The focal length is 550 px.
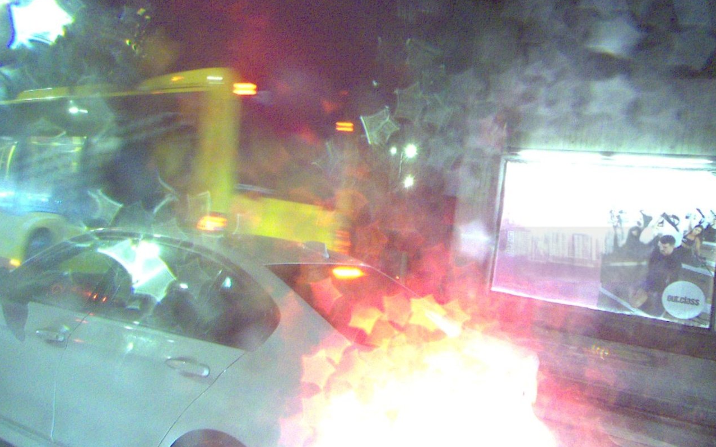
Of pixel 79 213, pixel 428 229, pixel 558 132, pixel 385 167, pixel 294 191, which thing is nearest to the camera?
pixel 294 191

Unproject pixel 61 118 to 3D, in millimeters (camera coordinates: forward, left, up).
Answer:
(7251, 3961, 1346)

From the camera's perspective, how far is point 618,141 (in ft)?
33.5

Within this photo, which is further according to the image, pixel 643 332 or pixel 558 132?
pixel 558 132

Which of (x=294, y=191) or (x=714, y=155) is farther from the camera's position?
(x=714, y=155)

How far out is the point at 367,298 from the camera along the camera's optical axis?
2922mm

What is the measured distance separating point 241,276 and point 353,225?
16.4ft

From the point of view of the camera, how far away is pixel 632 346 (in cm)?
968

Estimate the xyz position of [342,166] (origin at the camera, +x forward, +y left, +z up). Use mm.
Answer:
(7138, 214, 703)

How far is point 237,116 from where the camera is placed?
5.61m

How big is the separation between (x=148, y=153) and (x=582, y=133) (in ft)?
25.7

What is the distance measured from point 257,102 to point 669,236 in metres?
7.58

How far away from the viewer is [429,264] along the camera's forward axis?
44.3 feet

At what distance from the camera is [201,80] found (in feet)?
19.5

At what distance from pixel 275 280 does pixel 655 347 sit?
9244mm

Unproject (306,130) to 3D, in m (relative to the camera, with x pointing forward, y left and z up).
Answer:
(6.45, 0.61, 1.05)

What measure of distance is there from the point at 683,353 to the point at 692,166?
302cm

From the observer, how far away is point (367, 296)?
9.89 ft

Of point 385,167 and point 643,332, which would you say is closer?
point 643,332

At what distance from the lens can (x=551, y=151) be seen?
10026mm

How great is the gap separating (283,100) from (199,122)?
37.0 inches

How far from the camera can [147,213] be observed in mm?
6268

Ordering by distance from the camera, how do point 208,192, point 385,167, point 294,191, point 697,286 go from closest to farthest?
1. point 208,192
2. point 294,191
3. point 697,286
4. point 385,167
